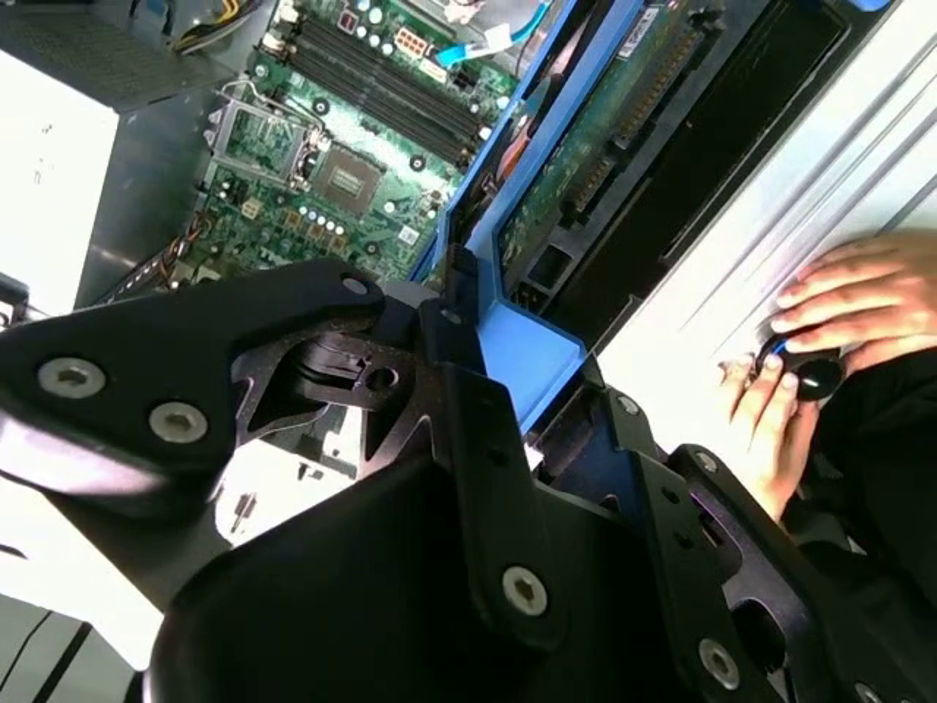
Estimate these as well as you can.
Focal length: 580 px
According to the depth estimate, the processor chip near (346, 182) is 0.418 m from the camera.
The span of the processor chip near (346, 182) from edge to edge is 0.042 m.
